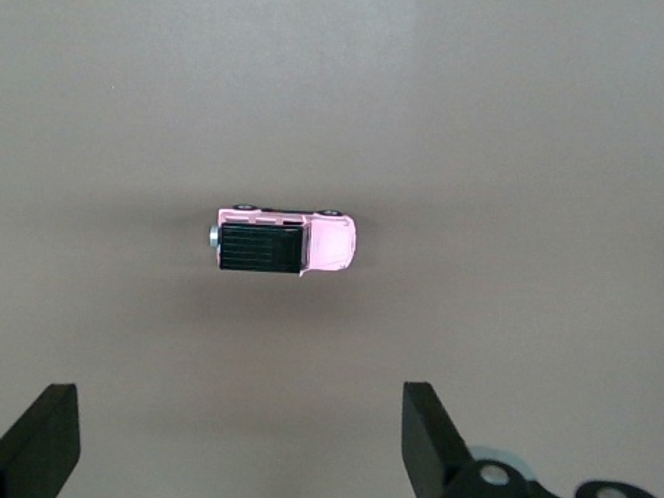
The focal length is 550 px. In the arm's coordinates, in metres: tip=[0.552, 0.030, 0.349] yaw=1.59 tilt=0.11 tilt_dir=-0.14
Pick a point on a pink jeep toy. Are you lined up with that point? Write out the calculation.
Pink jeep toy: pixel (253, 239)
Going straight down, the gripper lands at: (271, 178)
Error right in the image ≈ -0.015 m
Error up in the image ≈ -0.042 m
Image right, in the arm's axes = (cos(yaw), sin(yaw)) = (cos(1.59), sin(1.59)) = (-0.019, 1.000)
Image up, in the arm's axes = (-sin(yaw), cos(yaw)) = (-1.000, -0.019)
Move = error right × image right + error up × image up = -0.015 × (-0.019, 1.000) + (-0.042) × (-1.000, -0.019) = (0.042, -0.014) m
New position = tip + move = (0.552, 0.030) + (0.042, -0.014) = (0.594, 0.016) m
Distance to move = √(0.042² + (-0.014)²) = 0.044 m
Lined up (within 0.02 m)? 0.044 ≥ 0.02, so no
